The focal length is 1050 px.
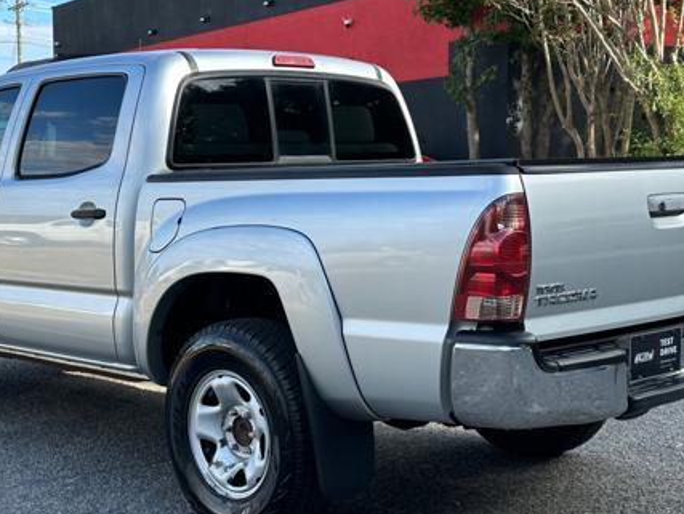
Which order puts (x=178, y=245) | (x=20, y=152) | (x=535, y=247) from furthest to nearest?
(x=20, y=152) → (x=178, y=245) → (x=535, y=247)

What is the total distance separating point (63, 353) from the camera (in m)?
4.97

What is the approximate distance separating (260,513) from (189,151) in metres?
1.69

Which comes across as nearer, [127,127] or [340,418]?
[340,418]

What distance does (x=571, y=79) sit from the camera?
14742mm

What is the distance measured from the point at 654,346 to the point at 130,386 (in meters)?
4.20

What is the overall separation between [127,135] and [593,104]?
10.2 m

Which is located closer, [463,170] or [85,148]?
[463,170]

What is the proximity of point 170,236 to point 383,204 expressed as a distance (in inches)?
43.6

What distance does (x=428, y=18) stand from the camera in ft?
51.1

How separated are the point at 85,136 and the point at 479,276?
2.36 m

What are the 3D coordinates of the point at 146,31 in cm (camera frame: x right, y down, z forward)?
(-520, -601, 2781)

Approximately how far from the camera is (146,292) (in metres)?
4.39

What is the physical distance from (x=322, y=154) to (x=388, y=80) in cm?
73

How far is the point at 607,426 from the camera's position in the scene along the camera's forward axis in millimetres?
5962

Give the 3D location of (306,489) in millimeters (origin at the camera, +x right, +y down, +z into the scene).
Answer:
(-132, 867, 3930)

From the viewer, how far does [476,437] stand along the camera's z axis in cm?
584

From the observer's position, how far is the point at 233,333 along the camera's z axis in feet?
13.5

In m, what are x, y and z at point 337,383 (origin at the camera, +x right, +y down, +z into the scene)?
(-0.02, 0.46, 3.81)

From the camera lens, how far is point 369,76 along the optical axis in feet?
18.7

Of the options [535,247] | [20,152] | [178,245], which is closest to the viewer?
[535,247]

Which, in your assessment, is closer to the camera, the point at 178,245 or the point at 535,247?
the point at 535,247

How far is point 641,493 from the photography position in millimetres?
4771
